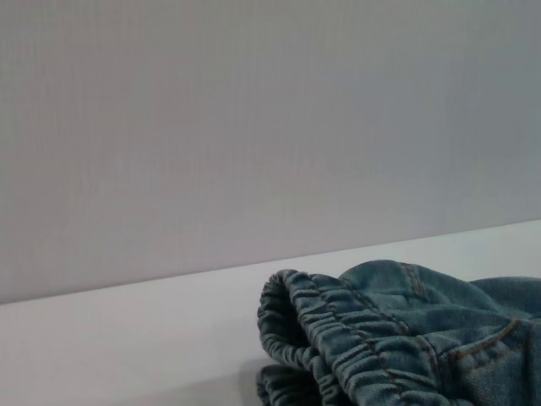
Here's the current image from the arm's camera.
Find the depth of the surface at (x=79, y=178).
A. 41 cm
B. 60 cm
A.
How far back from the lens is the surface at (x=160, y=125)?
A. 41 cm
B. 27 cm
A.
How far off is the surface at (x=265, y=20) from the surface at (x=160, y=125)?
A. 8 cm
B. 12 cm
B.
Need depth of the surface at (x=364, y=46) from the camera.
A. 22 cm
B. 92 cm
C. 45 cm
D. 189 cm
C.
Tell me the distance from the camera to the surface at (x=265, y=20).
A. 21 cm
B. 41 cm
B.
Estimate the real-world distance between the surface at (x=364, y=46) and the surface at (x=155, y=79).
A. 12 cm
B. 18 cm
B.
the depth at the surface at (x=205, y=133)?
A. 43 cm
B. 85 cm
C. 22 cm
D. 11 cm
A.
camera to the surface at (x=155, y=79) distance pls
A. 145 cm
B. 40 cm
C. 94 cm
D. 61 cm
B.
